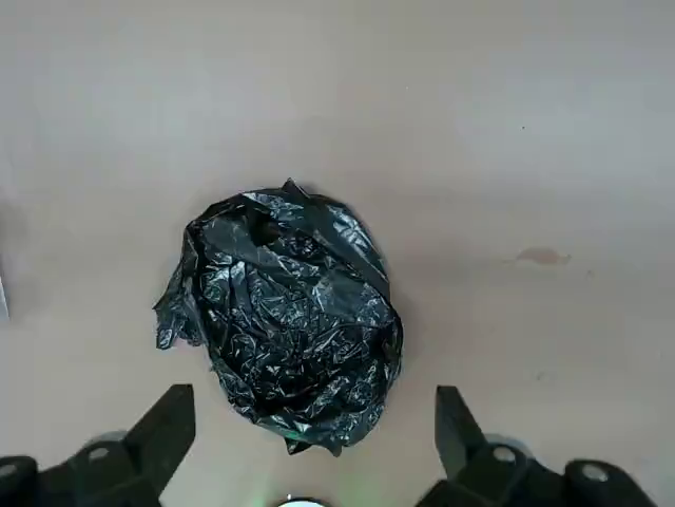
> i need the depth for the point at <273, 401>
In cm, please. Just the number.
62.7
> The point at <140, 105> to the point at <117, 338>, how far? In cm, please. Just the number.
34.6
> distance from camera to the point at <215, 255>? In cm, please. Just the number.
58.9
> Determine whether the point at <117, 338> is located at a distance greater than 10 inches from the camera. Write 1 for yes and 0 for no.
1
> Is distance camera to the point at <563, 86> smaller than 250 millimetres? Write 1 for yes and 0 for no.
0
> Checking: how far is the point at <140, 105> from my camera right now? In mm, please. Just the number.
540
